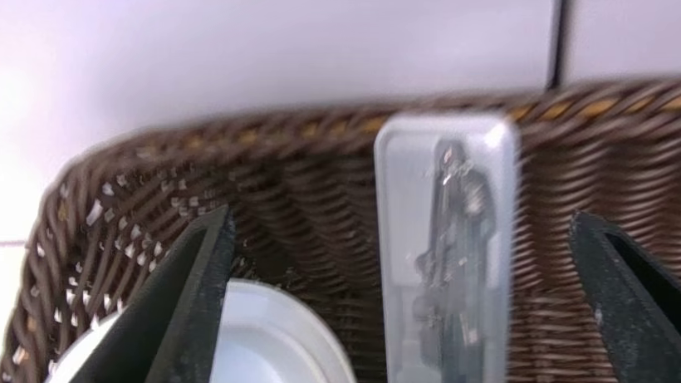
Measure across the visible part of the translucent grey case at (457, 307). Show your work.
Real size ~ 3.4 cm
Opposite edges: (384, 312), (509, 305)
Size in pixels = sqrt((509 - 384)**2 + (312 - 305)**2) = 125 px
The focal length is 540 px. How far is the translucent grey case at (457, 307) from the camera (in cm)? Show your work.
Depth = focal length * real size / size in pixels = 540 * 3.4 / 125 = 14.7 cm
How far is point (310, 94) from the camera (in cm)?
16.3
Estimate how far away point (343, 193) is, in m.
0.18
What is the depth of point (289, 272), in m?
0.24
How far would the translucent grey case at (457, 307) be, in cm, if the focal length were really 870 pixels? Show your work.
Depth = focal length * real size / size in pixels = 870 * 3.4 / 125 = 23.7 cm
